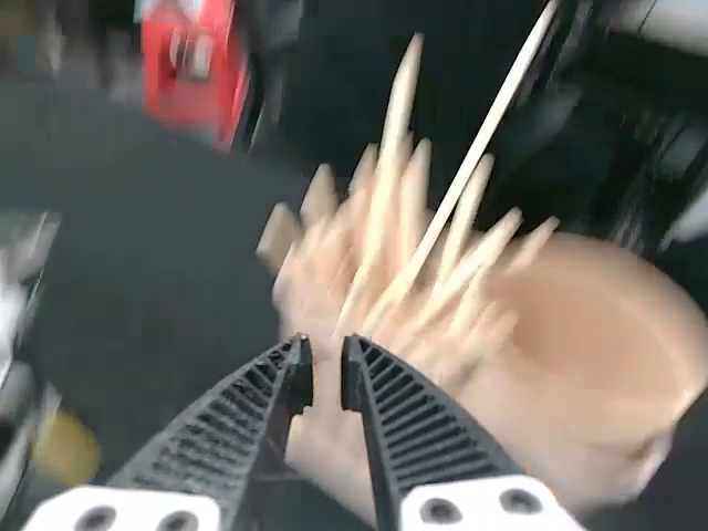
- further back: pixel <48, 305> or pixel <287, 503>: pixel <48, 305>
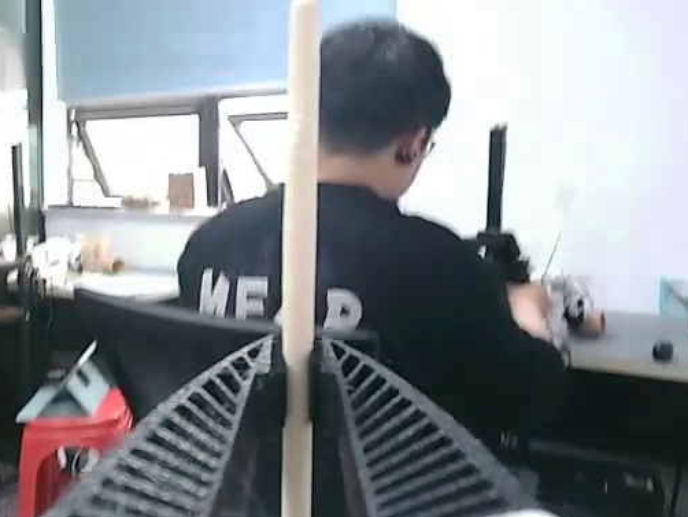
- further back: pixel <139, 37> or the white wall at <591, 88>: pixel <139, 37>
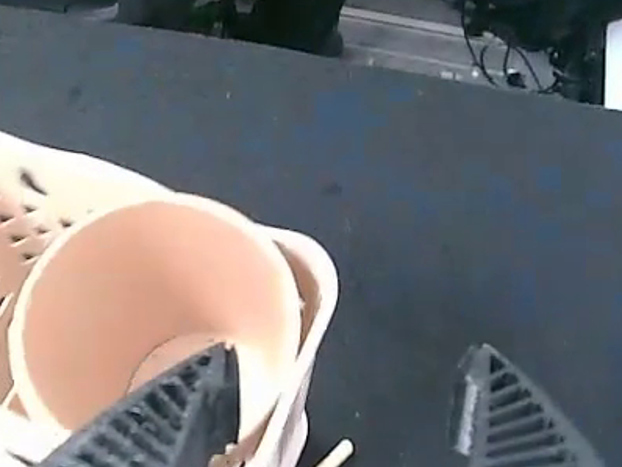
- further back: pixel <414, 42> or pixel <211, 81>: pixel <414, 42>
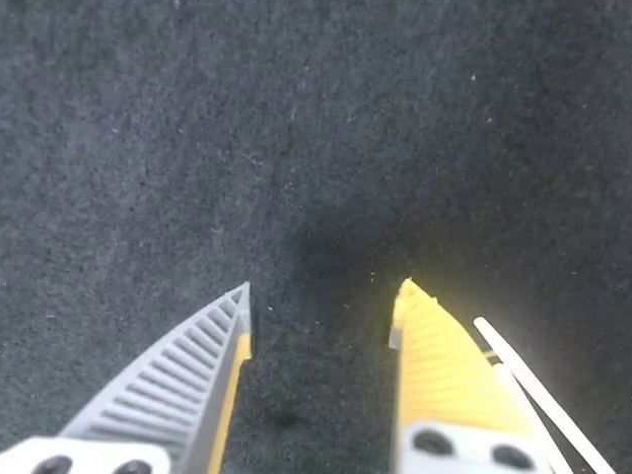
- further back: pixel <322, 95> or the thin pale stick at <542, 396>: thin pale stick at <542, 396>
